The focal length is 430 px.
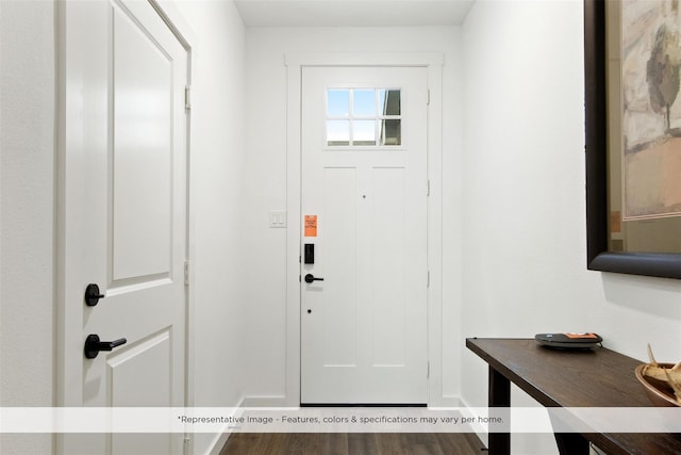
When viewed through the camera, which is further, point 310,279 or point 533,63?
point 310,279

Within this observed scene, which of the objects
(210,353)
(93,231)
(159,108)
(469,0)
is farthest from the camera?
(469,0)

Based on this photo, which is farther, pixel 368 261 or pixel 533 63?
pixel 368 261

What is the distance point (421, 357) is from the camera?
3.10 meters

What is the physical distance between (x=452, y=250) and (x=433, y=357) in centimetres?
77

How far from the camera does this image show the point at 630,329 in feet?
4.19

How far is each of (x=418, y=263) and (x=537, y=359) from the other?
1883 millimetres

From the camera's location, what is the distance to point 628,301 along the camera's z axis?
1.29m

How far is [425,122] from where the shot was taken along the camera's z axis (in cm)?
314

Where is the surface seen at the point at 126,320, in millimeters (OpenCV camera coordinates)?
(-703, 304, 1422)

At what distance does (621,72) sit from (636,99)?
119 millimetres

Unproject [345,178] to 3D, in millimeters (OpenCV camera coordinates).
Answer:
(35, -354, 3139)

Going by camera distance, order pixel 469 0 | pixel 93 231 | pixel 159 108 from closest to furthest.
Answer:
1. pixel 93 231
2. pixel 159 108
3. pixel 469 0

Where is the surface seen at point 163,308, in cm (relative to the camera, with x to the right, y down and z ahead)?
(-70, 32, 172)

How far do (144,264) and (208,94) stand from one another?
1.11 m

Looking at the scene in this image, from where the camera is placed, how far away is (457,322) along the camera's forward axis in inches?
122

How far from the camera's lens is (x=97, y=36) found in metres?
1.25

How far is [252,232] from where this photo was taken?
311 centimetres

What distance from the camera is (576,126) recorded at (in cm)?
157

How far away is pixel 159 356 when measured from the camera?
170cm

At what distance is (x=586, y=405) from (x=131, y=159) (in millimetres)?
1464

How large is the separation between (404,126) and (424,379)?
1.83 meters

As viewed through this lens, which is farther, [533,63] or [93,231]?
[533,63]
